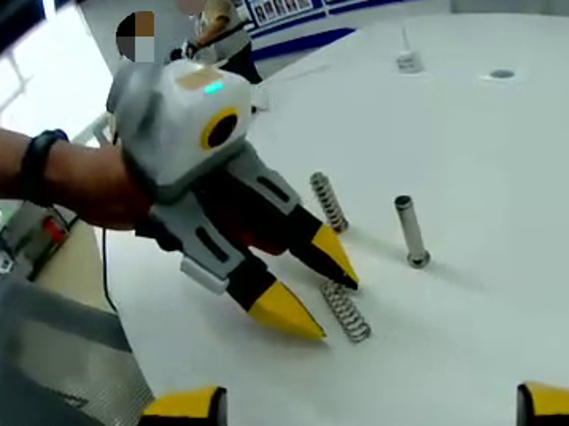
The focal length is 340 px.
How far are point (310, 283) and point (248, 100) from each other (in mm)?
147

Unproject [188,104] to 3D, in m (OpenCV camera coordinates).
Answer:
(-0.050, -0.053, 0.157)

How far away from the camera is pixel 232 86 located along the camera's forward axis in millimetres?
172

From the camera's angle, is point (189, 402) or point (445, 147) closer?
point (189, 402)

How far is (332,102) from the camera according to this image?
551 mm

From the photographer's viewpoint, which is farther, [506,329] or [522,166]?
[522,166]

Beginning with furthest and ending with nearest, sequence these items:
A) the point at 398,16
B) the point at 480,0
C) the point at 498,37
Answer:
the point at 398,16 > the point at 480,0 > the point at 498,37

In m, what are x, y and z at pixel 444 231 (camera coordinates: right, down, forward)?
(0.122, 0.014, 0.236)

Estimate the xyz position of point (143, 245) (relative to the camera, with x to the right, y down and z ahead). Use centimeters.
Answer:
(-21.1, 4.4, 46.4)

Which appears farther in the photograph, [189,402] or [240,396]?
[240,396]

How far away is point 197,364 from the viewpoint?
250mm

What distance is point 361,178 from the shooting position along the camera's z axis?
33.9 centimetres

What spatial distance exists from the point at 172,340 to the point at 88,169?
0.554 feet

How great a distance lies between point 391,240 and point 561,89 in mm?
342

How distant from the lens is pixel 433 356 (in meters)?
0.169

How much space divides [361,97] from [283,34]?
3279 millimetres

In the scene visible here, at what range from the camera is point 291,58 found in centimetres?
345.2

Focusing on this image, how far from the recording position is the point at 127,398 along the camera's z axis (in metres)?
1.324

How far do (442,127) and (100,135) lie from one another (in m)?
1.382

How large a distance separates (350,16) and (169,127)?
9.634ft

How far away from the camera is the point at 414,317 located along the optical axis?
0.195 metres

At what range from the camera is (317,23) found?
284.7 centimetres

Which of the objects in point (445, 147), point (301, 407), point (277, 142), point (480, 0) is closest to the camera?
point (301, 407)
